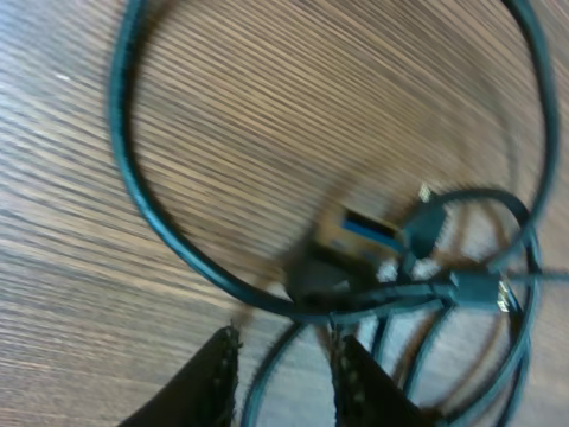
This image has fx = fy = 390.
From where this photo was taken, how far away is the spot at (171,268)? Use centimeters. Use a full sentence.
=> The distance from the camera to the spot at (171,268) is 12.5 centimeters.
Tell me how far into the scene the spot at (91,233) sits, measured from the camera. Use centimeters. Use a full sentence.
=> The spot at (91,233) lies at roughly 11.5 centimeters from the camera.
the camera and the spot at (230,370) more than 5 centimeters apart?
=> Yes.
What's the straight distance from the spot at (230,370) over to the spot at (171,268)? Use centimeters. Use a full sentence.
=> The distance of the spot at (230,370) from the spot at (171,268) is about 4.8 centimeters.
